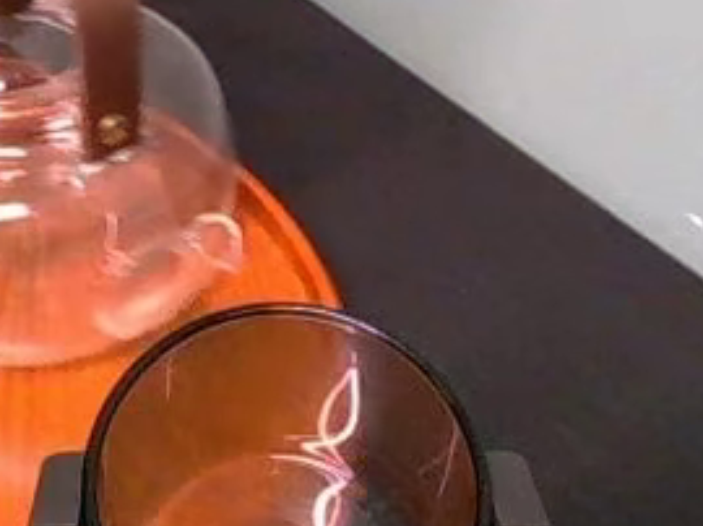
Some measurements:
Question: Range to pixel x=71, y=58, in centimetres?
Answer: about 29.6 cm

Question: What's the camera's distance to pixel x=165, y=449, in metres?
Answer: about 0.195 m

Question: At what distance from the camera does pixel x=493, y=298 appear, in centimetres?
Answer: about 38.5 cm

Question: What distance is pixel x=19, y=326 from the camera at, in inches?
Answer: about 12.1 in

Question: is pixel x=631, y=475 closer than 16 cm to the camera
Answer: no

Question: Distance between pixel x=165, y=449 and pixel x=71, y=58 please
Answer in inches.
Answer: about 5.8 in

